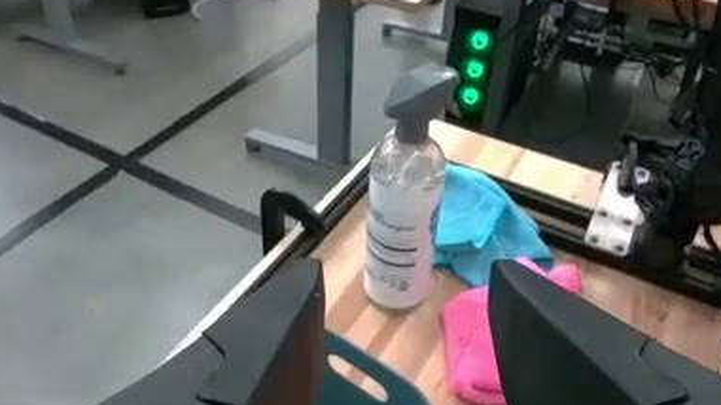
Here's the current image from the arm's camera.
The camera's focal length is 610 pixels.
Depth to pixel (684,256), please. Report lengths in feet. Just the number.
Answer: 2.3
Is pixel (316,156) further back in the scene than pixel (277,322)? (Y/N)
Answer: Y
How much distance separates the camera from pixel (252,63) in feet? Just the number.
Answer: 9.5
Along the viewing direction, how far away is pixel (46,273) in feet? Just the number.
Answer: 6.0
